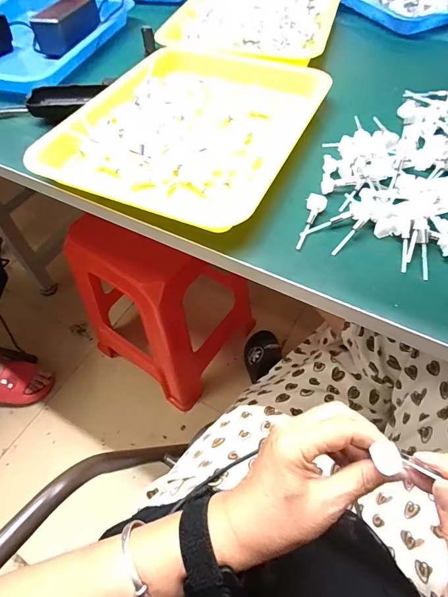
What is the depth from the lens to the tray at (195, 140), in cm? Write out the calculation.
Opposite edges: (22, 160), (331, 78)
True size across the line of sight ≈ 38.9 cm
Apparent size = √((331 - 22)² + (160 - 78)²) = 320 px
Focal length ≈ 370 px
Depth = focal length × true size / apparent size = 370 × 38.9 / 320 = 45.0 cm
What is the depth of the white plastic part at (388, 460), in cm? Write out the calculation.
Opposite edges: (378, 440), (395, 476)
True size across the line of sight ≈ 2.6 cm
Apparent size = √((395 - 378)² + (476 - 440)²) = 40 px
Depth = focal length × true size / apparent size = 370 × 2.6 / 40 = 24.1 cm
